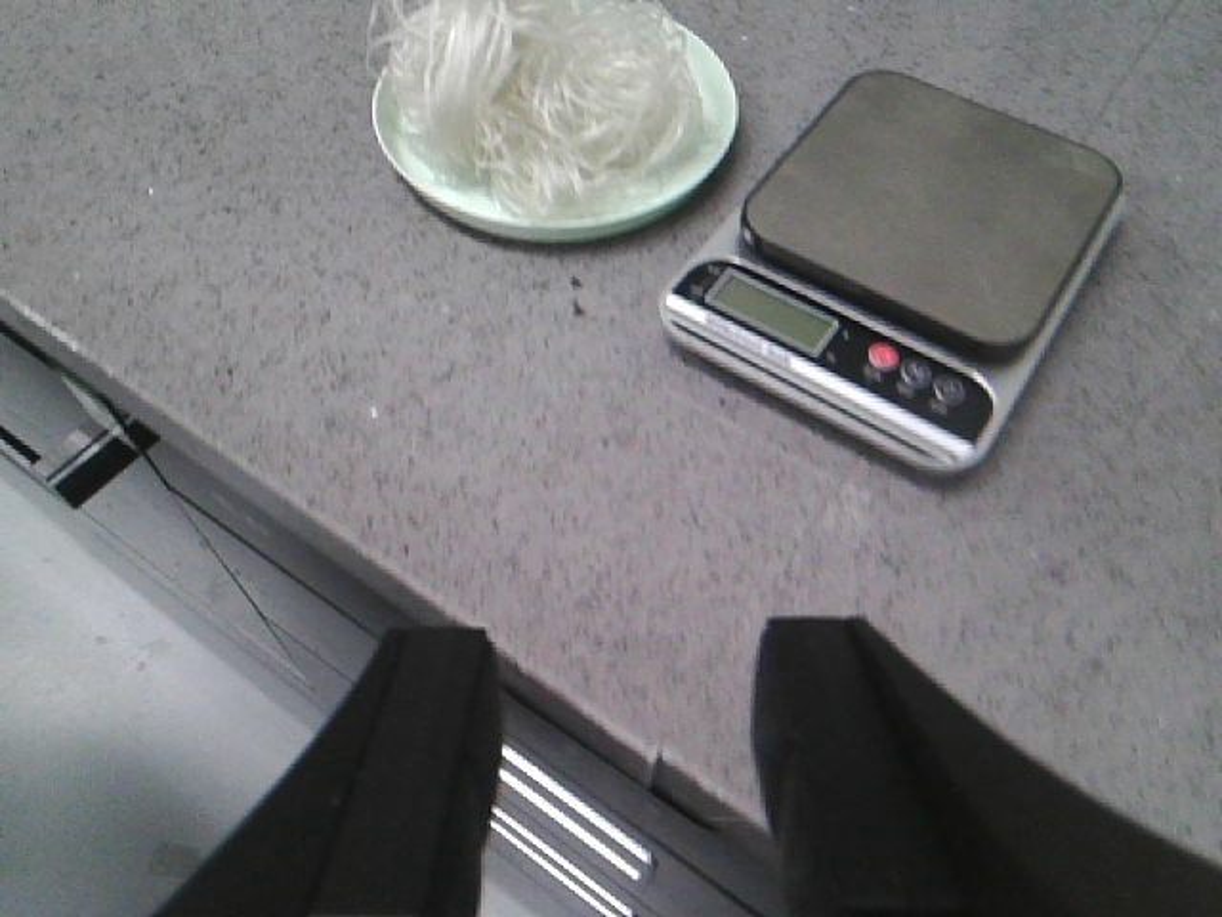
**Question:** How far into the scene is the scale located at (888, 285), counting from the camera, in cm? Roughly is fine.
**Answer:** approx. 39 centimetres

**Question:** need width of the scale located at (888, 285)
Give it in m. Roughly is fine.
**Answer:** approx. 0.14 metres

